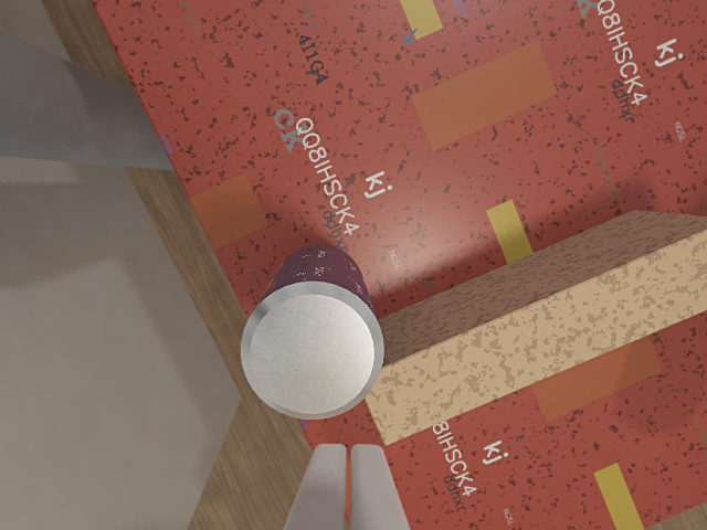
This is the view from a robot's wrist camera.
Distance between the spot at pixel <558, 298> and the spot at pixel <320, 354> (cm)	11.8 centimetres
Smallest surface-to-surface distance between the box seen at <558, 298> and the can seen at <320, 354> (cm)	0.6 centimetres
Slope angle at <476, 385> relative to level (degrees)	0°
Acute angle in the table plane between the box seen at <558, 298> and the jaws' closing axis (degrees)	24°
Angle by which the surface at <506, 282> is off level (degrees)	90°
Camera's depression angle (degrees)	81°
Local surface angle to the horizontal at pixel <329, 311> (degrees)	0°
